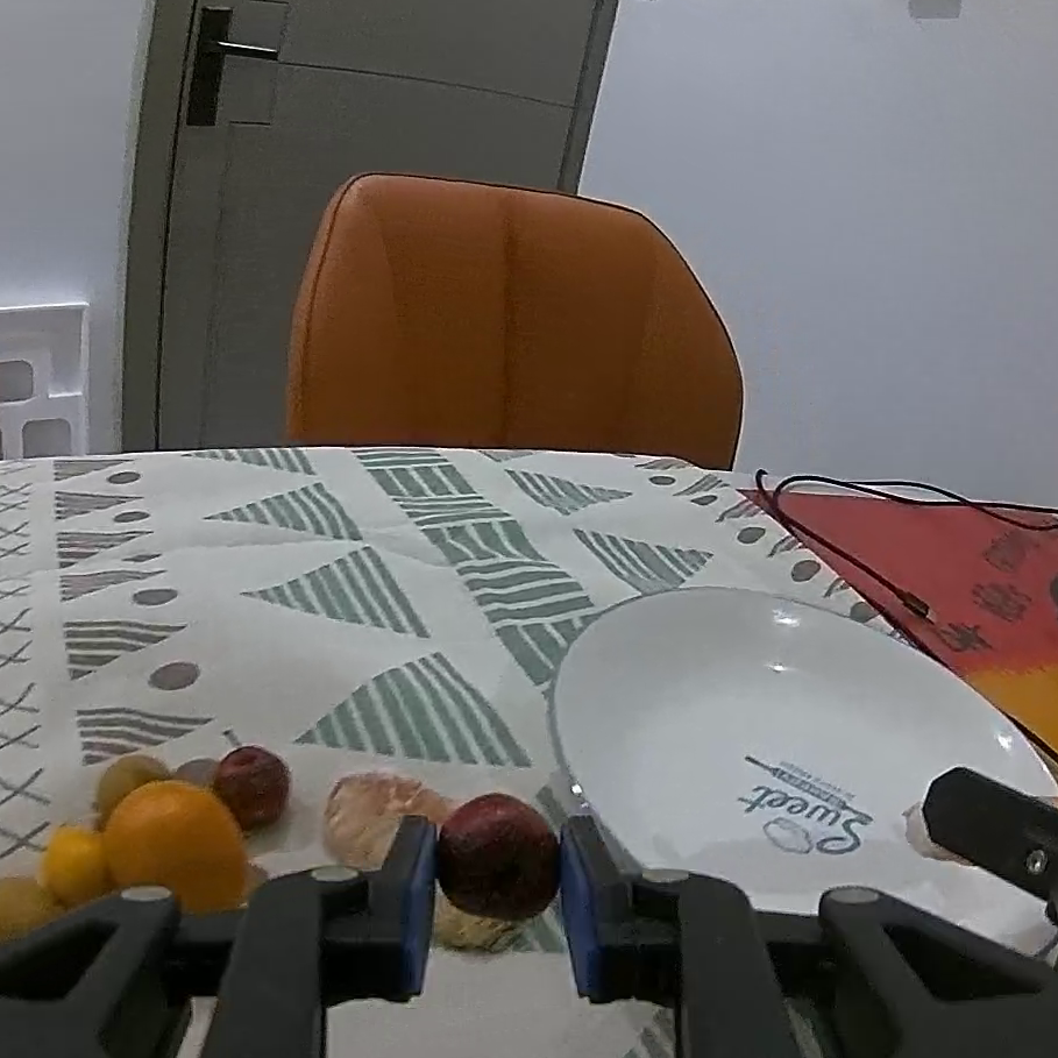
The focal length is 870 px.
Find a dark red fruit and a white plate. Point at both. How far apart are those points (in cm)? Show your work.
Dark red fruit: at (496, 854), depth ≈ 13.4 cm
White plate: at (754, 739), depth ≈ 33.6 cm
Difference in the image plane ≈ 10.2 cm
Depth difference = 33.6 - 13.4 = 20.2 cm
Total distance = sqrt(difference in the image plane^2 + depth difference^2) = sqrt(10.2^2 + 20.2^2) = 22.6 cm
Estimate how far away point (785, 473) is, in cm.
122.6
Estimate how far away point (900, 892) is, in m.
0.274
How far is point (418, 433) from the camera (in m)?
0.741
